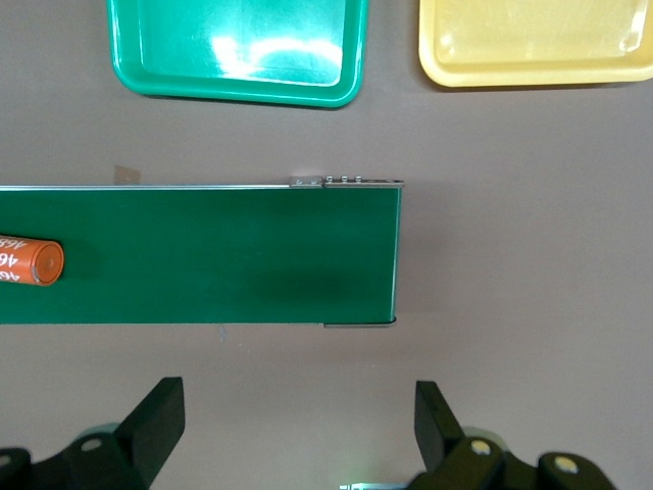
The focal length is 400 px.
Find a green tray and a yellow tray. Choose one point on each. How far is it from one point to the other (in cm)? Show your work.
Green tray: at (245, 97), depth ≈ 40.5 cm
Yellow tray: at (531, 75), depth ≈ 40.3 cm
Difference across the image ≈ 29.5 cm
Depth difference = 40.5 − 40.3 = 0.2 cm
Total distance = √(difference across the image² + depth difference²) = √(29.5² + 0.2²) = 29.5 cm
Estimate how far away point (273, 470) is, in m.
0.593
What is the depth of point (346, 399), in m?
0.553
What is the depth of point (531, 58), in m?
0.417
